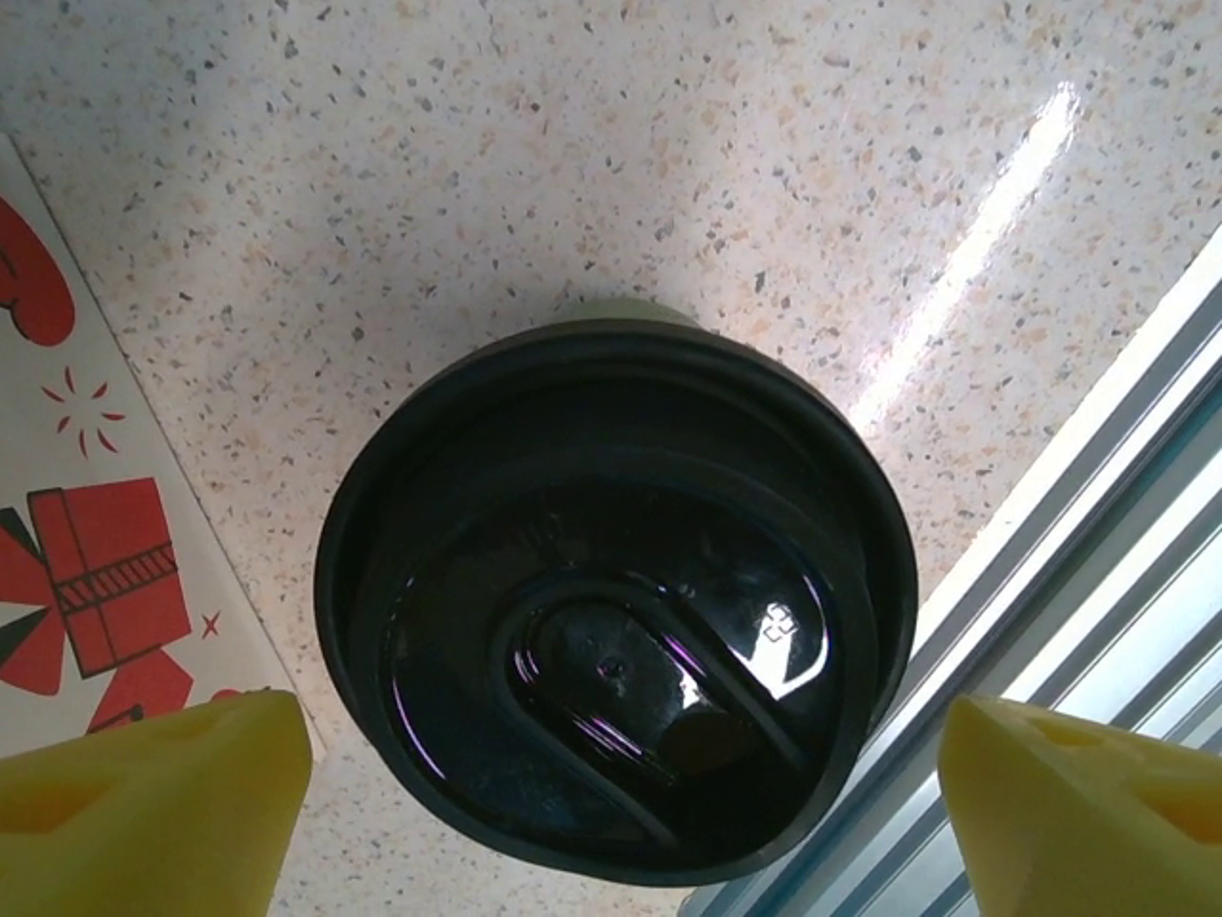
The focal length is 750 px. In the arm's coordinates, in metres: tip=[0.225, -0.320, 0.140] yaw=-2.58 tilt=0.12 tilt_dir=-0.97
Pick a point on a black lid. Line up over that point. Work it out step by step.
Black lid: pixel (617, 581)
Where the gripper would land: (621, 680)
Error right in the picture ~ -0.001 m
Error up in the picture ~ 0.016 m
Picture right, in the arm's axes = (cos(yaw), sin(yaw)) = (cos(-2.58), sin(-2.58)) = (-0.846, -0.533)
Picture up, in the arm's axes = (-sin(yaw), cos(yaw)) = (0.533, -0.846)
Move = error right * picture right + error up * picture up = -0.001 * (-0.846, -0.533) + 0.016 * (0.533, -0.846) = (0.009, -0.013) m
New position = tip + move = (0.225, -0.320) + (0.009, -0.013) = (0.234, -0.333) m
Length of the move = sqrt(0.009**2 + (-0.013)**2) = 0.016 m
Lined up before the move (within 0.02 m)? 0.016 < 0.02, so yes
